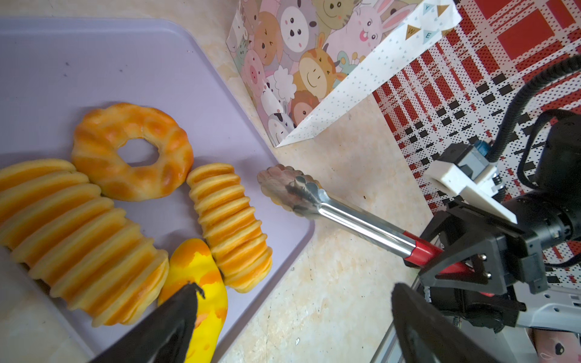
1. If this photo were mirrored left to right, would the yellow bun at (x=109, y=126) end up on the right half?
yes
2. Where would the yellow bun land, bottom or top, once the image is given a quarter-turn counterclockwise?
bottom
